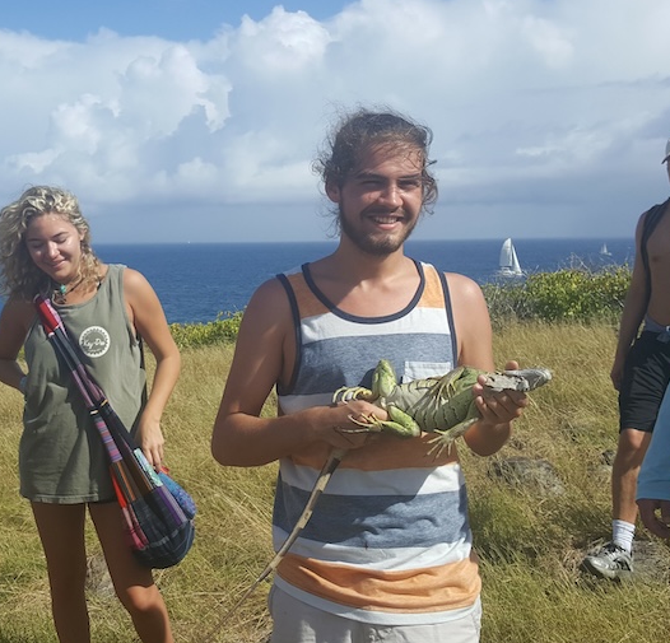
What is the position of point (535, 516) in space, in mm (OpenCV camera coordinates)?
(1232, 1196, 4790)

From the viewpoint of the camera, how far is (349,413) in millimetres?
1832

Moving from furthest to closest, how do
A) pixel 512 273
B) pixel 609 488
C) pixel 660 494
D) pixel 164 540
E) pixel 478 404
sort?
1. pixel 512 273
2. pixel 609 488
3. pixel 164 540
4. pixel 660 494
5. pixel 478 404

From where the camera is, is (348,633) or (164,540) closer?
(348,633)

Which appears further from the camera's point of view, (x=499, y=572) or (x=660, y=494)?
(x=499, y=572)

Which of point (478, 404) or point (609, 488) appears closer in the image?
point (478, 404)

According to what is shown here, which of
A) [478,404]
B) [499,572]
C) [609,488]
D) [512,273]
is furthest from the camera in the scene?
[512,273]

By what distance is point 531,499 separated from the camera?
5.02m

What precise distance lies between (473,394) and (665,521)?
2.60 feet

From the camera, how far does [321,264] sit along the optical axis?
2.17 metres

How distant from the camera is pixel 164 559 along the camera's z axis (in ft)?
9.87

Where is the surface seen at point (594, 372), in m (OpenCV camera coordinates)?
(2.64, 0.52, 7.90)

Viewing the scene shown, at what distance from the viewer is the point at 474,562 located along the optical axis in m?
2.16

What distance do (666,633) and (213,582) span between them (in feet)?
7.55

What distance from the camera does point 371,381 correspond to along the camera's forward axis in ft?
6.60

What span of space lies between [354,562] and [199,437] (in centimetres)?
491

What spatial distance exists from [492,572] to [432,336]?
239 cm

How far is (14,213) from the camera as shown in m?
3.02

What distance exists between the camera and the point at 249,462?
2115 millimetres

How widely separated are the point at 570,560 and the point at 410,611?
8.64ft

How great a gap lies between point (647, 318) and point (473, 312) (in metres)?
2.66

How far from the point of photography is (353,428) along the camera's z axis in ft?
6.01

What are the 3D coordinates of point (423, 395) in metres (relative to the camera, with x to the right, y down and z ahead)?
(0.22, 0.19, 1.96)
